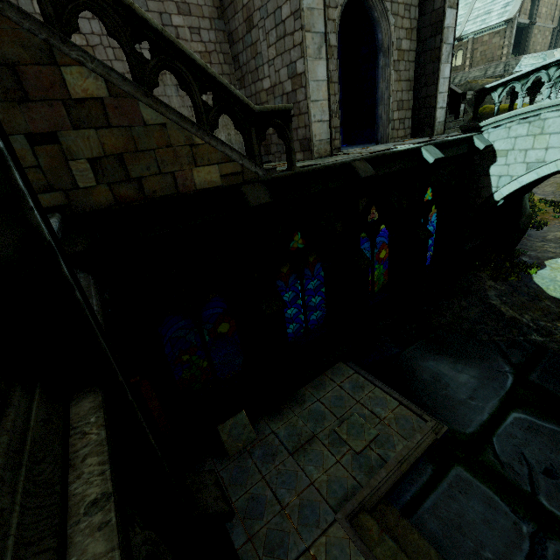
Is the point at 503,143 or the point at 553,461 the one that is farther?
the point at 503,143

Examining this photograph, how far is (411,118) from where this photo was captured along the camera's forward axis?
12.2m

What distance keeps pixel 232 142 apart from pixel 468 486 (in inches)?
487

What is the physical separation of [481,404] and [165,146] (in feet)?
32.3

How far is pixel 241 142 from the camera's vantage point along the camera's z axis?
1099cm

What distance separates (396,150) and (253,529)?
32.3 ft

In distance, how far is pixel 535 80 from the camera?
434 inches

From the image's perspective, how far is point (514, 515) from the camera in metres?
5.48

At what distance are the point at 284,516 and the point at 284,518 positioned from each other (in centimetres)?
3

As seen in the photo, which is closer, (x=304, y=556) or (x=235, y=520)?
(x=304, y=556)

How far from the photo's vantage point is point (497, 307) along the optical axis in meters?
10.6

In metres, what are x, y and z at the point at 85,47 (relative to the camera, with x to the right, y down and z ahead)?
(-5.58, -6.66, 8.02)

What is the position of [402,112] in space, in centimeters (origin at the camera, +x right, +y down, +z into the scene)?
(514, -705, 1178)

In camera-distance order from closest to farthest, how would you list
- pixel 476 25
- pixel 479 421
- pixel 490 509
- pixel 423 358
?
pixel 490 509, pixel 479 421, pixel 423 358, pixel 476 25

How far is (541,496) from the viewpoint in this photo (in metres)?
5.70

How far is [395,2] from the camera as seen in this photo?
9.97 meters

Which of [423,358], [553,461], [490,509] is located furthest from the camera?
[423,358]

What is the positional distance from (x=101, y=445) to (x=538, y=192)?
113 feet

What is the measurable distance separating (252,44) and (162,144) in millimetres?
7026

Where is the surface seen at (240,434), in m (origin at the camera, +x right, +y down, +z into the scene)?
(-1.02, 3.97, 7.20)

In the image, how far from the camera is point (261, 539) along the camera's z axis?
5.43 meters

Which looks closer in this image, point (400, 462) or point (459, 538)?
point (459, 538)

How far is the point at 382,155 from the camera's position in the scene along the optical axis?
7.71 m
